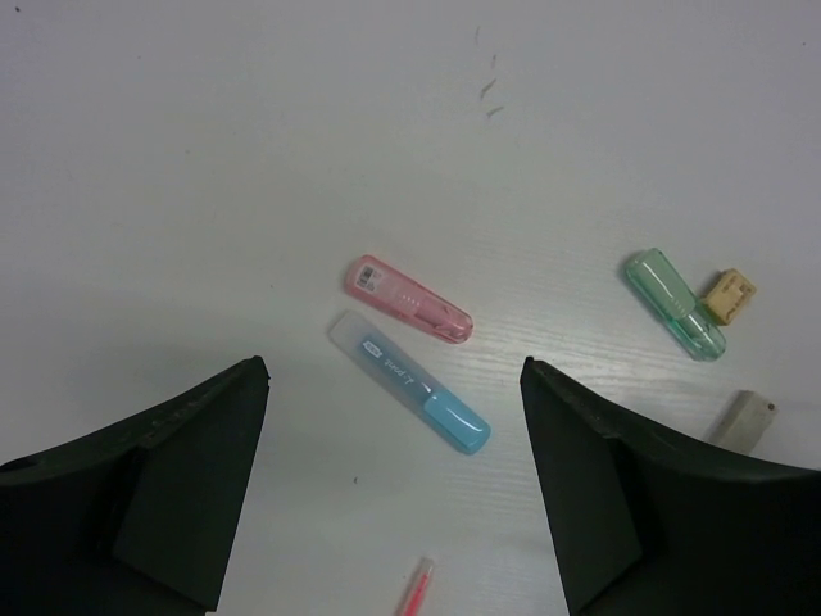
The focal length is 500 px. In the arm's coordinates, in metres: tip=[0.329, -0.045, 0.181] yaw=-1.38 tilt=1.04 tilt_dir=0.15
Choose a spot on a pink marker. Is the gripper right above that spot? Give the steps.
Pink marker: pixel (375, 282)
Spot straight below the gripper: (383, 382)
Error right in the image: about -0.006 m
Error up in the image: about 0.061 m
Image right, in the arm's axes = (cos(yaw), sin(yaw)) = (cos(-1.38), sin(-1.38)) = (0.190, -0.982)
Image up, in the arm's axes = (-sin(yaw), cos(yaw)) = (0.982, 0.190)
Move = error right * image right + error up * image up = -0.006 * (0.190, -0.982) + 0.061 * (0.982, 0.190) = (0.059, 0.017) m
New position = tip + move = (0.329, -0.045) + (0.059, 0.017) = (0.388, -0.028) m
Length of the move = sqrt(0.059^2 + 0.017^2) = 0.061 m
Lined up (within 0.02 m)? 0.061 >= 0.02, so no
